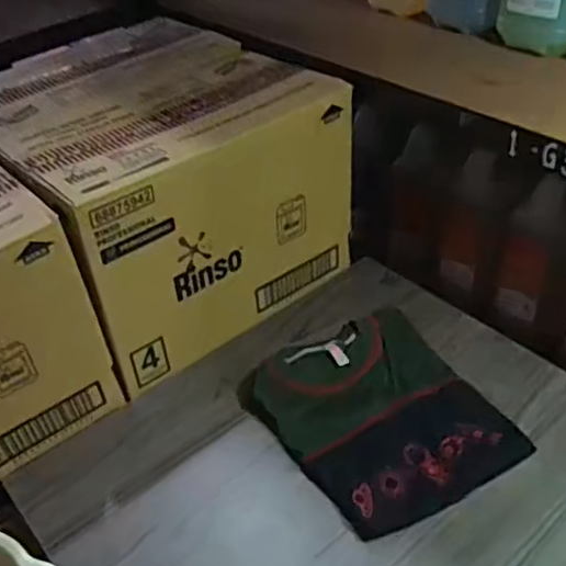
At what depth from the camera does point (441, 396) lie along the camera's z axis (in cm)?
75.0

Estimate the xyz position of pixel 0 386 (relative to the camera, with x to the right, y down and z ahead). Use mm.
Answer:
(-301, 110, 684)

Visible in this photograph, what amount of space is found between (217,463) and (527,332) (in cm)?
60.1

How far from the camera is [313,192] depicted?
2.862ft

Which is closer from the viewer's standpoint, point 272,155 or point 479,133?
point 272,155

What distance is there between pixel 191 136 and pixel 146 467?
1.262 ft

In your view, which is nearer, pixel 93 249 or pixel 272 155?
pixel 93 249

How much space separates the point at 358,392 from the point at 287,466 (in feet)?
0.408

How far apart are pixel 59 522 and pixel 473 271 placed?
2.589ft

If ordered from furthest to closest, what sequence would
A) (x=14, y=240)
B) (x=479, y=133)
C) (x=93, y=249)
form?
1. (x=479, y=133)
2. (x=93, y=249)
3. (x=14, y=240)

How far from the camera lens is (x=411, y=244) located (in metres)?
1.233

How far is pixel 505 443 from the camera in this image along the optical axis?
721 millimetres

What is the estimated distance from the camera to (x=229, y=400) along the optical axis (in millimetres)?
812

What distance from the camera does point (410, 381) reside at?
78.0 centimetres

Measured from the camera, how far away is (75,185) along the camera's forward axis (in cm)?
67.2

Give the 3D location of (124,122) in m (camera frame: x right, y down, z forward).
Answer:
(-0.192, -0.194, 0.802)

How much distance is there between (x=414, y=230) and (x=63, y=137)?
2.193 feet

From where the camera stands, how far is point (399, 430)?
0.735 meters

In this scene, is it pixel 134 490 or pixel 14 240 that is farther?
pixel 134 490

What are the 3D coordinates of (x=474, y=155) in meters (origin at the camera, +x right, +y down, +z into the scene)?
(0.292, -0.194, 1.036)

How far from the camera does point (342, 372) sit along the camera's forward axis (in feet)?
2.667

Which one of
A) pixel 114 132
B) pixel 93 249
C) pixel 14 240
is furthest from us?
pixel 114 132

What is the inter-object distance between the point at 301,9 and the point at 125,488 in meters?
0.773
